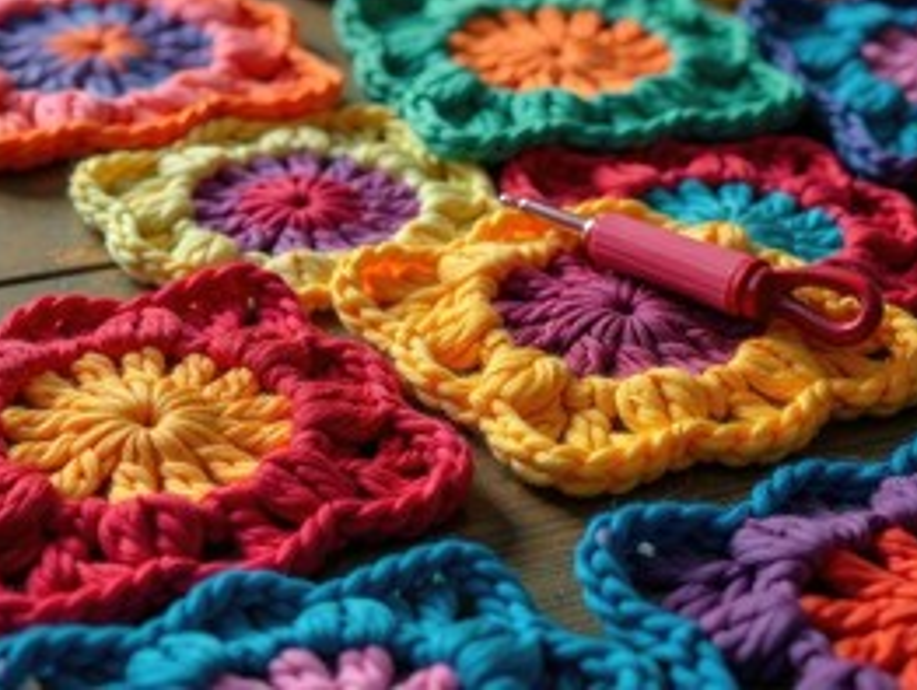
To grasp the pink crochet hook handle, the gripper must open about 14 millimetres.
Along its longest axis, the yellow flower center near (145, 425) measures 62 millimetres.
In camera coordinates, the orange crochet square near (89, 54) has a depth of 756 millimetres.
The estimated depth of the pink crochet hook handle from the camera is 661 millimetres.
